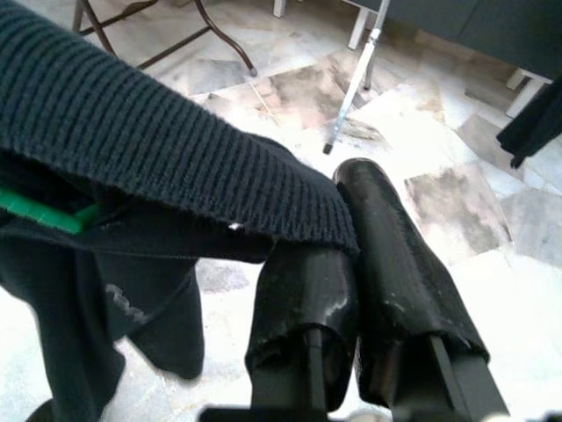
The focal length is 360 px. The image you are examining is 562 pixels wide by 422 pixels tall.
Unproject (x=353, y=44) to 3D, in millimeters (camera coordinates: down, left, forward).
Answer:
(-663, -292, 1439)

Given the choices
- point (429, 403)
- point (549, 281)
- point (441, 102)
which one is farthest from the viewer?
point (441, 102)

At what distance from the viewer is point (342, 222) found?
2.53 inches

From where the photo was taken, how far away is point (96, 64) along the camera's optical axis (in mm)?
61

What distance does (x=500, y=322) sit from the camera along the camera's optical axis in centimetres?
84.2

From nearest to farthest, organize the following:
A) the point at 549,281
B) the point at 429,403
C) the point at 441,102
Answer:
1. the point at 429,403
2. the point at 549,281
3. the point at 441,102

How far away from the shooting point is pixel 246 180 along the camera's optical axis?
61 millimetres

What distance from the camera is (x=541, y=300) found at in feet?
2.929

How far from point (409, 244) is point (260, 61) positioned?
1.353 metres

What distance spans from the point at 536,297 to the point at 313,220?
1.072 metres

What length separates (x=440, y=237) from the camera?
952 mm

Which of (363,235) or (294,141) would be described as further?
(294,141)

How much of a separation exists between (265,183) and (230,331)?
29.07 inches

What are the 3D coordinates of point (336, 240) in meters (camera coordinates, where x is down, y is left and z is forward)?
(0.006, -0.009, 0.061)

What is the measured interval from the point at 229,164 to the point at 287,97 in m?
1.195

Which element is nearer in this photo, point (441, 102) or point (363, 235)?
point (363, 235)

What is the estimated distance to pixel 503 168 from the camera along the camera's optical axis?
1159mm

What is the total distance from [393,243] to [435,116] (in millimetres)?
1358

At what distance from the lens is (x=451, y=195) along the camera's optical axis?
104.8 centimetres

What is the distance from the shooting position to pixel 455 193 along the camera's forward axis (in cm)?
105.5

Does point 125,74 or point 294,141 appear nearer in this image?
point 125,74

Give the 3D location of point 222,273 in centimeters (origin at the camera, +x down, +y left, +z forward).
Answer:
(15.2, 13.5, 80.9)

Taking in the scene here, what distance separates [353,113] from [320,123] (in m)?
0.138
